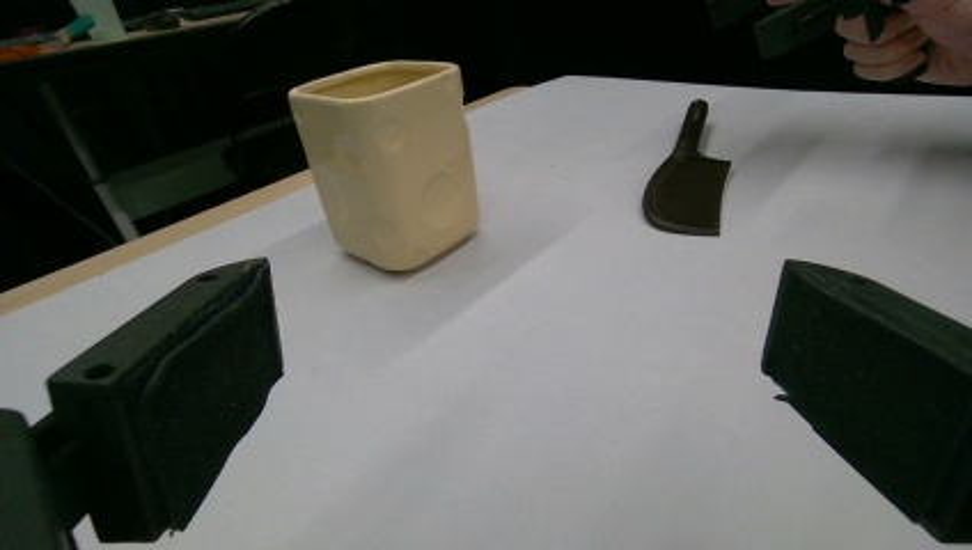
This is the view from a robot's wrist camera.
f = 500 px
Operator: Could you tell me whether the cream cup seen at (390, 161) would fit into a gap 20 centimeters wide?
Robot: yes
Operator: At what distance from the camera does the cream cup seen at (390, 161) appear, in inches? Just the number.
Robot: 10.7
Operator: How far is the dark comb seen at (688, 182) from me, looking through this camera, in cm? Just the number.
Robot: 36.2
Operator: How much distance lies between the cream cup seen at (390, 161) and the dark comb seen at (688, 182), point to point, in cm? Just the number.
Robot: 21.9
